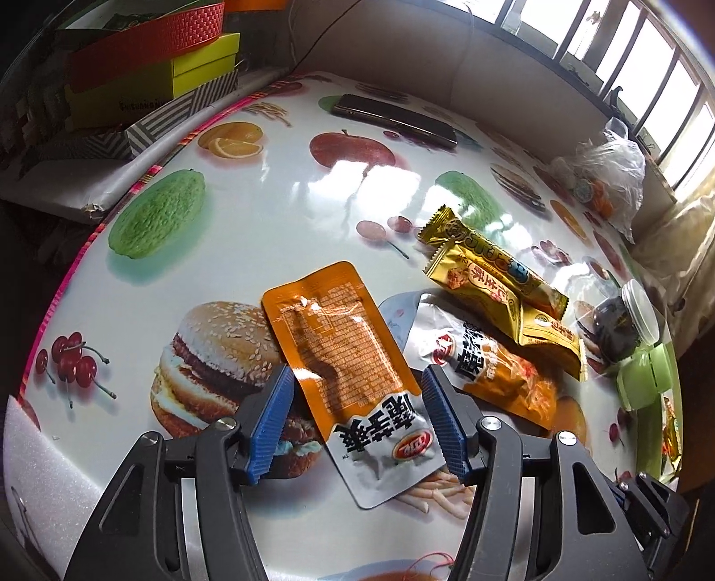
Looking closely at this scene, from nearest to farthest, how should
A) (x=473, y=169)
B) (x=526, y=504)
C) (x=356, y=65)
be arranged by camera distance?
(x=526, y=504)
(x=473, y=169)
(x=356, y=65)

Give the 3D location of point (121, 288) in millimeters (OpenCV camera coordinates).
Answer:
(-141, -7, 121)

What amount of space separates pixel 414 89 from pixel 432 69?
58 mm

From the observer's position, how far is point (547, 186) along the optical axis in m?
0.344

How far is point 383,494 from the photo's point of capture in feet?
0.348

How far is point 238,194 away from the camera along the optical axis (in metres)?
0.175

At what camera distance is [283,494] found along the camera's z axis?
0.097 meters

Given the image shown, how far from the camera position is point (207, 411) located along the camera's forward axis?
0.353ft

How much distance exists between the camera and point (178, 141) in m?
0.204

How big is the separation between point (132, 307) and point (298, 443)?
0.118 metres

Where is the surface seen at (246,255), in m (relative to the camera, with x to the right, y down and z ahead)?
(-0.064, -0.026, 0.152)

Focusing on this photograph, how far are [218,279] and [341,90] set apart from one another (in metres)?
0.370

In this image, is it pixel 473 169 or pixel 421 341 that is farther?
pixel 473 169

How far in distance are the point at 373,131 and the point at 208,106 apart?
0.227 metres

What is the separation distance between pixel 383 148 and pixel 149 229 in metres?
0.226

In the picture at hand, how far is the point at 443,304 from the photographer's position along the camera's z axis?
6.45 inches

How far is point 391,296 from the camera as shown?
0.527ft

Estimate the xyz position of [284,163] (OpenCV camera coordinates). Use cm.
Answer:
(-5.9, -11.4, 20.3)

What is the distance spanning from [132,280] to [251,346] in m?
0.090

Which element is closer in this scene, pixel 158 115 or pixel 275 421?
pixel 275 421

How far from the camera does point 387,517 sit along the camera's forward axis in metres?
0.100

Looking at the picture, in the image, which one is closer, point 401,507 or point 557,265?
point 401,507

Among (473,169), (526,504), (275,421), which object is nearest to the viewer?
(275,421)
